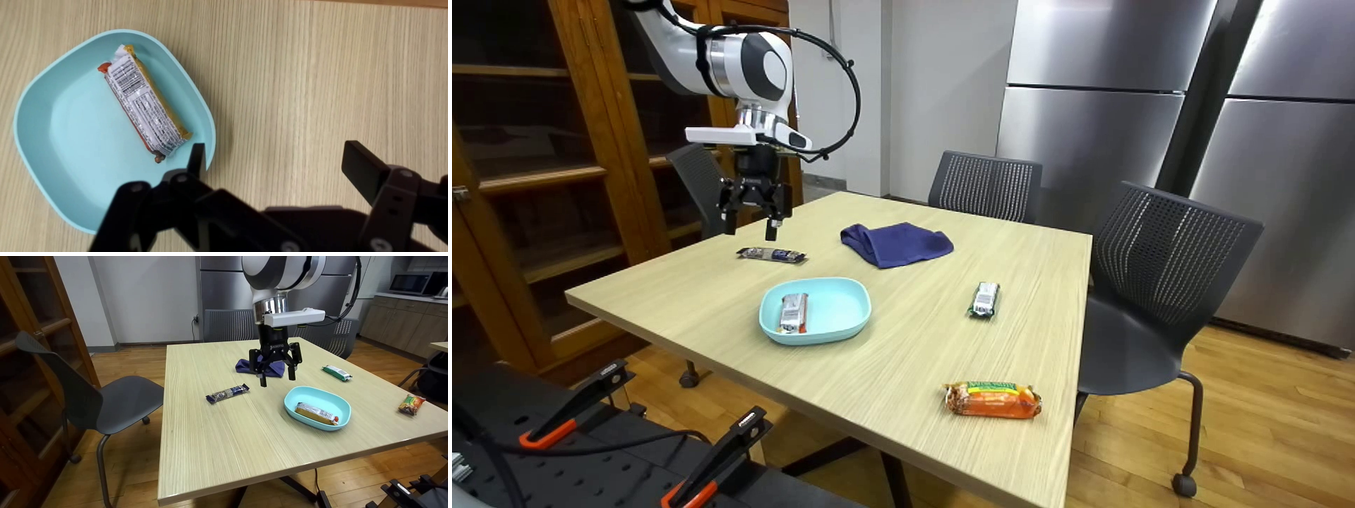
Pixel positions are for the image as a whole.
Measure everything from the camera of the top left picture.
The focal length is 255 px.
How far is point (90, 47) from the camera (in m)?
0.266
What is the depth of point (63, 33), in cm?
29.5
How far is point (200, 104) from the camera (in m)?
0.259
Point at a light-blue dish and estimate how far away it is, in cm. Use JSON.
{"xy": [87, 137], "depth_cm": 28.6}
